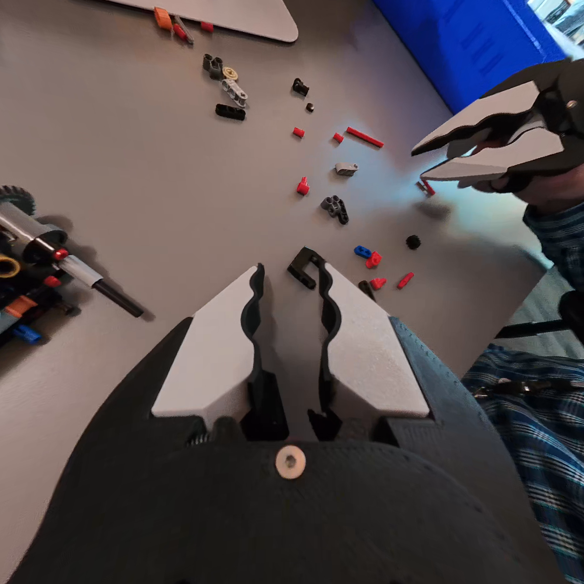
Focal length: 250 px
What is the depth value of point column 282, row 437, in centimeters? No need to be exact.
14 centimeters
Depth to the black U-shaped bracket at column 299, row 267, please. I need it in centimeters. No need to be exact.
17 centimeters
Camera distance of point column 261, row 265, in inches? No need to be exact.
5 inches
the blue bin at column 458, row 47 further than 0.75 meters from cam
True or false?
False
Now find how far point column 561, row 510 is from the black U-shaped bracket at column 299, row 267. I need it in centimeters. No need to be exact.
23 centimeters
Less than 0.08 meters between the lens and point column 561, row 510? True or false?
False
